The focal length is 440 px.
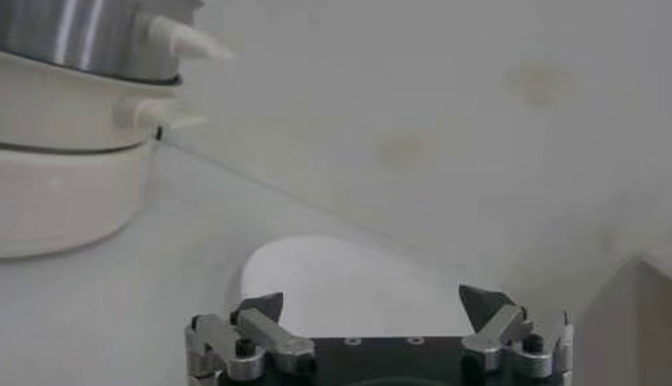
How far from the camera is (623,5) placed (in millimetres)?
610

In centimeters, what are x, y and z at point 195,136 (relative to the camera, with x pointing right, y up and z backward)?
(-22.4, 8.9, -70.5)

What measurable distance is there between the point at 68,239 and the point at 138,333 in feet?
0.321

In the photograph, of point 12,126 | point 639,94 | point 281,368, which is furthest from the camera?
point 639,94

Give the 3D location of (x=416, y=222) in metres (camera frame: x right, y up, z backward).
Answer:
(0.132, -0.049, -0.712)

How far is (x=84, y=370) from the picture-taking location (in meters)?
0.260

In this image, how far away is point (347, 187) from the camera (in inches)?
27.79

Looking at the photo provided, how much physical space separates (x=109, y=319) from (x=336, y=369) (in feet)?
0.735

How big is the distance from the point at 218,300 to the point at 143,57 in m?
0.202

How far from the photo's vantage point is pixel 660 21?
61.0 cm

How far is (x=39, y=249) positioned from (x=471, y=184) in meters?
0.570

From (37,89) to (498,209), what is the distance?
0.622 metres

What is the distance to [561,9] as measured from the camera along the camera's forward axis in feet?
2.028

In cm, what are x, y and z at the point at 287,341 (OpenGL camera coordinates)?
(-1.7, -5.3, -15.5)

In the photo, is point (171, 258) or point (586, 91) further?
point (586, 91)

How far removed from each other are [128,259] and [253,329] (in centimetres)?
25.8

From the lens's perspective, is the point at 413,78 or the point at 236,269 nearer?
the point at 236,269

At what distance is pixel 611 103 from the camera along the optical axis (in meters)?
0.643

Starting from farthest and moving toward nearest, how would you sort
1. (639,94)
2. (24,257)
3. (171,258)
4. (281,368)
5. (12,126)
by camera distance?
(639,94) → (171,258) → (24,257) → (12,126) → (281,368)

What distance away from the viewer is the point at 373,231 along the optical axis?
716 mm

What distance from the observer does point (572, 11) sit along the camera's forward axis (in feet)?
2.024

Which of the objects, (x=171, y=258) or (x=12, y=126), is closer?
(x=12, y=126)

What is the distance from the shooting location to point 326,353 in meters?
0.159
